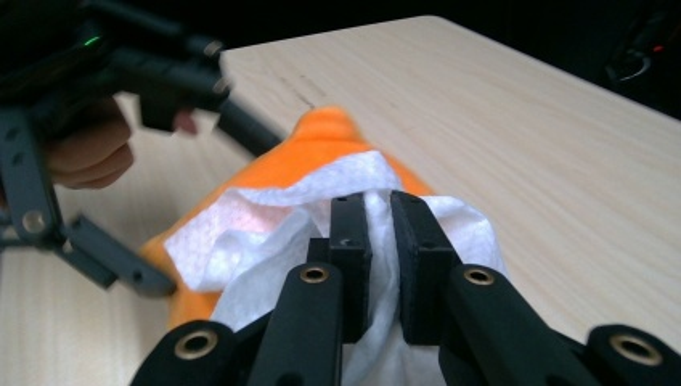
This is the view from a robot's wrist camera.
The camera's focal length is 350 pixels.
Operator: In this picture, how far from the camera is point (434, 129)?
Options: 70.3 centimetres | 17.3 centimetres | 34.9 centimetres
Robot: 34.9 centimetres
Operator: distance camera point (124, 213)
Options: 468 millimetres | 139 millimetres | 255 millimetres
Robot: 255 millimetres
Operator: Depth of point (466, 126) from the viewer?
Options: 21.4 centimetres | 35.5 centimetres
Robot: 35.5 centimetres
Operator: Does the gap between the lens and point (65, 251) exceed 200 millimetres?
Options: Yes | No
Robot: No
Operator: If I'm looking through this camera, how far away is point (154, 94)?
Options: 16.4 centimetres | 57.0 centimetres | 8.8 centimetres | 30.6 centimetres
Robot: 16.4 centimetres
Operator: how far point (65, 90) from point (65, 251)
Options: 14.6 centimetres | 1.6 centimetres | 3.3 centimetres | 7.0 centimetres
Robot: 7.0 centimetres
